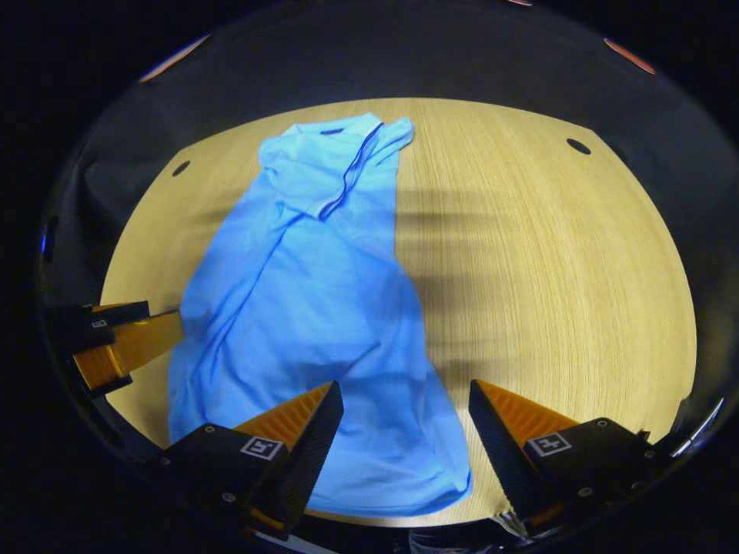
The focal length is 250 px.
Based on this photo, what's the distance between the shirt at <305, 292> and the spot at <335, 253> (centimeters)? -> 4.7 centimeters
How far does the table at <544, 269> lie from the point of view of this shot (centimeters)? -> 18.7 centimeters
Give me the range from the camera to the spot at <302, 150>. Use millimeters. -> 294 millimeters
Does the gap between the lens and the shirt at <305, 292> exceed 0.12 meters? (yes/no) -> yes
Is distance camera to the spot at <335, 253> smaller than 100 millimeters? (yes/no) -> no
